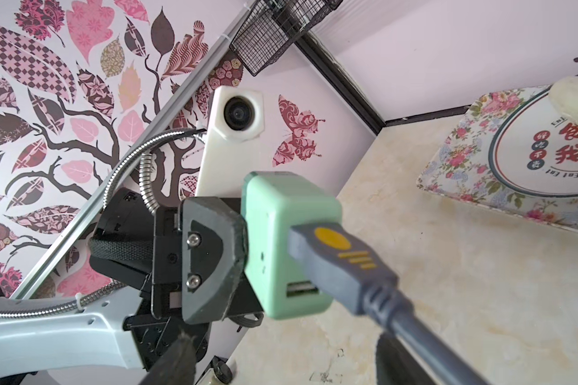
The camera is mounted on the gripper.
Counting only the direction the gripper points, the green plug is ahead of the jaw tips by 1.8 centimetres.
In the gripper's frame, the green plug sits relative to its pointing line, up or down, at 4.2 centimetres up.
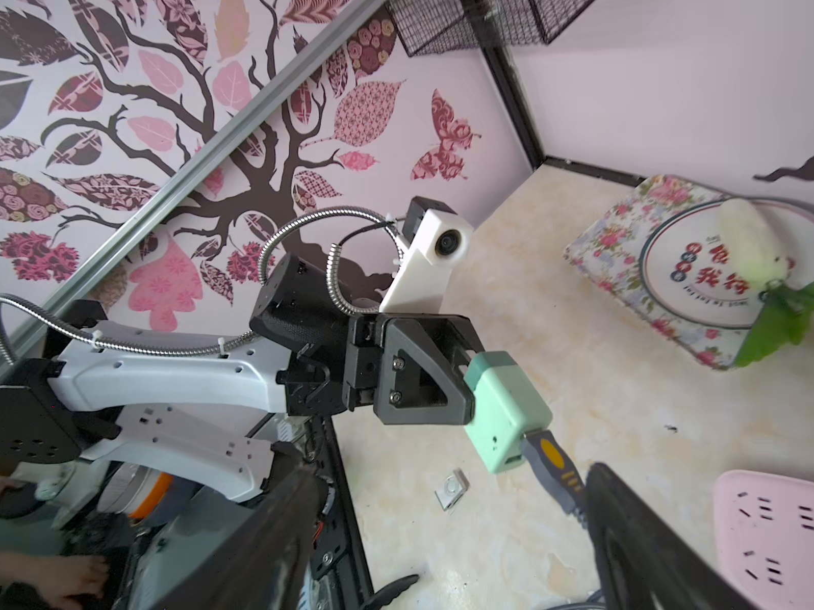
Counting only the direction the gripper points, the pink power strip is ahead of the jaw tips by 9.3 centimetres.
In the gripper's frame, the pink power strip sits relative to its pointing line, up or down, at 20.5 centimetres down.
